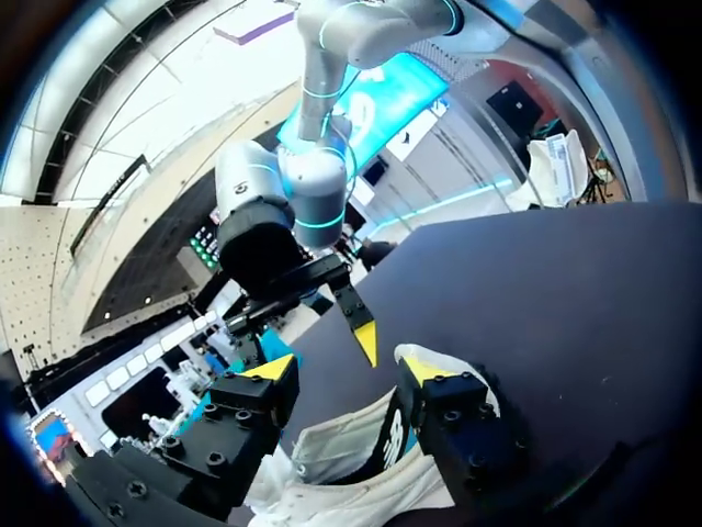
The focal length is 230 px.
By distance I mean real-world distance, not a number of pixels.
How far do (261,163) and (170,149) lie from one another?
6290 mm

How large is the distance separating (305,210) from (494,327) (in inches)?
12.27

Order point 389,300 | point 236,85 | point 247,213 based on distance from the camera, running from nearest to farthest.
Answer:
point 247,213, point 389,300, point 236,85

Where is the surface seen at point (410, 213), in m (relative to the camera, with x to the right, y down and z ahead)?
(1.439, -1.289, 5.161)

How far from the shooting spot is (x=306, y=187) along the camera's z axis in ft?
1.04

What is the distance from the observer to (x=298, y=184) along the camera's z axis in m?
0.32

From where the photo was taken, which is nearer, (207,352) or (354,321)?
(354,321)

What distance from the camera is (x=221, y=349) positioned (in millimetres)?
5601

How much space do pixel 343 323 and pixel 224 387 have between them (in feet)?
2.06

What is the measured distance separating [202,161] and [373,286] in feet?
19.27

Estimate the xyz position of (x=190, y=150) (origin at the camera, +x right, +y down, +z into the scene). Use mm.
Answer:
(-4003, -2982, 4290)

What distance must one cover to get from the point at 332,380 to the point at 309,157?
1.335 feet

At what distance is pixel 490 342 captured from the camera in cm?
21.5

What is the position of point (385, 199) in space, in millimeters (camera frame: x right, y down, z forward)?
(872, -1655, 5297)

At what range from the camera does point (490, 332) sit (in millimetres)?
225

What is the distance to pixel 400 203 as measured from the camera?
5.11m

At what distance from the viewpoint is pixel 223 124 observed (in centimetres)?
437.6

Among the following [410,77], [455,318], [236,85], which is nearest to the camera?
[455,318]

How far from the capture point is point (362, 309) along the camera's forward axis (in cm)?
19.8

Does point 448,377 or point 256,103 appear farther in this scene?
point 256,103

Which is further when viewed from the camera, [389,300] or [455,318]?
[389,300]

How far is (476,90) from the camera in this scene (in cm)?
112.3

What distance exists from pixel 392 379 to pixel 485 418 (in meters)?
0.27
